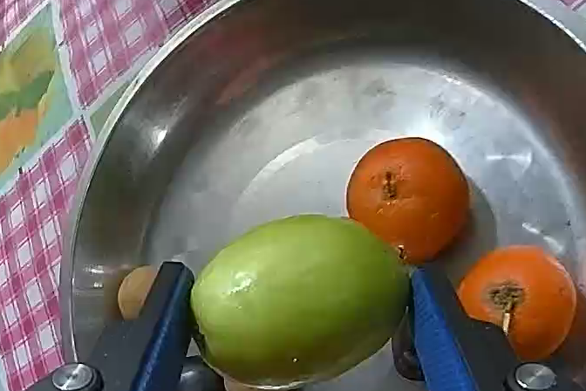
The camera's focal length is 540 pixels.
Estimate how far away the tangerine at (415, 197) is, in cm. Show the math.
Actual size ≈ 3.8 cm
Endpoints: (364, 156), (459, 233)
Size in pixels = sqrt((459 - 364)^2 + (233 - 156)^2) = 122 px
Distance from the camera = focal length * actual size / size in pixels = 540 * 3.8 / 122 = 16.8 cm
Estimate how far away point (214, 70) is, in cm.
22.3
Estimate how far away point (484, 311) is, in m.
0.137
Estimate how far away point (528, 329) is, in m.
0.128
